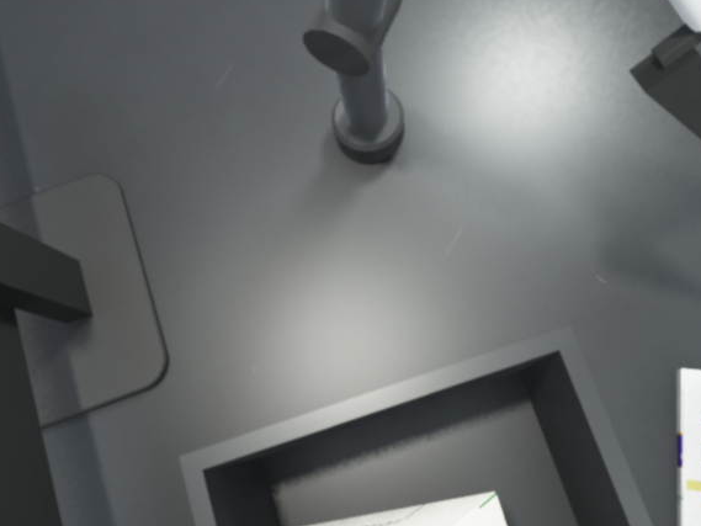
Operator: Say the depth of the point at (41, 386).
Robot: 60.1 cm from the camera.
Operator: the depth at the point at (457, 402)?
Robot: Somewhere near 56.9 cm.
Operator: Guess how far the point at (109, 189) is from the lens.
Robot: Maybe 64.2 cm.
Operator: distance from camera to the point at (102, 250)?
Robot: The camera is 62.7 cm from the point at (102, 250).
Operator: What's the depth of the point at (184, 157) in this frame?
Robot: Roughly 65.4 cm from the viewpoint.
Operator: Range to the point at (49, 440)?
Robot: That's 59.9 cm.
